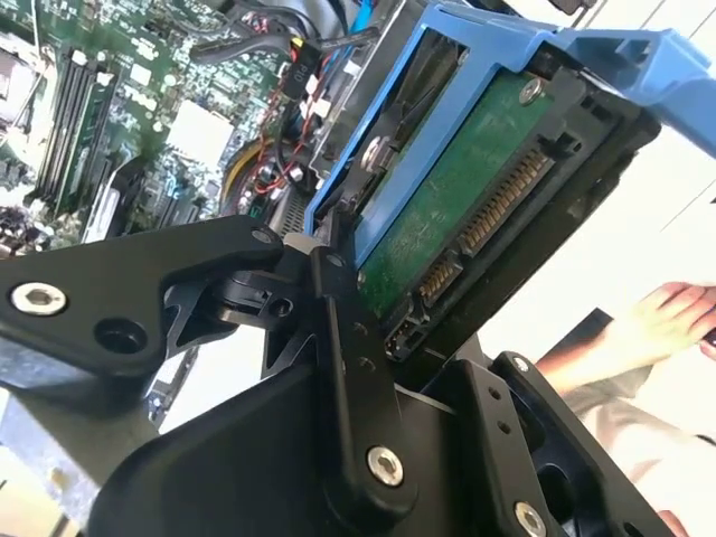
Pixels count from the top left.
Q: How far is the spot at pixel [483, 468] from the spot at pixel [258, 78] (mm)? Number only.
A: 353
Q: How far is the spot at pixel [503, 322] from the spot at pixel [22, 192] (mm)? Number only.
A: 503
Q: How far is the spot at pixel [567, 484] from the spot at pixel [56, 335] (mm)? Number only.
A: 101
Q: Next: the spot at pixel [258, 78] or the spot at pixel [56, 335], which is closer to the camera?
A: spot at pixel [56, 335]
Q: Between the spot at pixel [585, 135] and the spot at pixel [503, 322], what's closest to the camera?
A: spot at pixel [585, 135]
